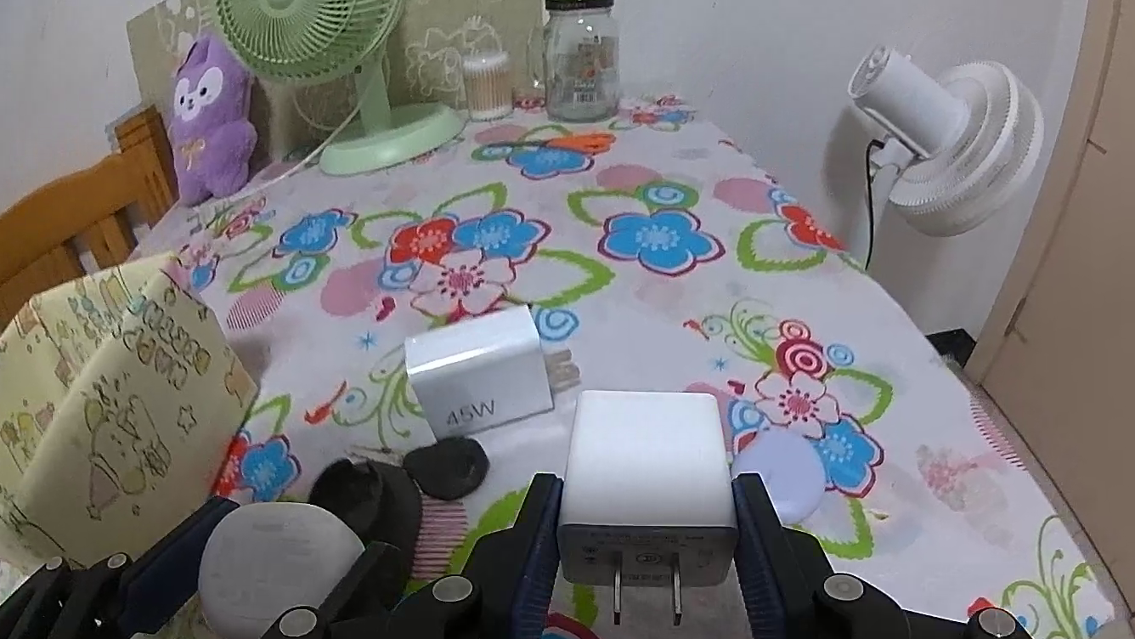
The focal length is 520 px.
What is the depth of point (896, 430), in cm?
22.4
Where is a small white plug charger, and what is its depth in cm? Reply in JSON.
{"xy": [646, 484], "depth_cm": 11.3}
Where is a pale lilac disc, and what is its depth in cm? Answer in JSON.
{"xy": [782, 471], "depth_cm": 20.0}
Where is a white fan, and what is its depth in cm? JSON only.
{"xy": [947, 141], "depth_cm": 57.4}
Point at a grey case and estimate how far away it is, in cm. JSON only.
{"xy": [272, 564], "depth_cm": 9.9}
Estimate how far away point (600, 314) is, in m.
0.282
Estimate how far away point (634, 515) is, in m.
0.107
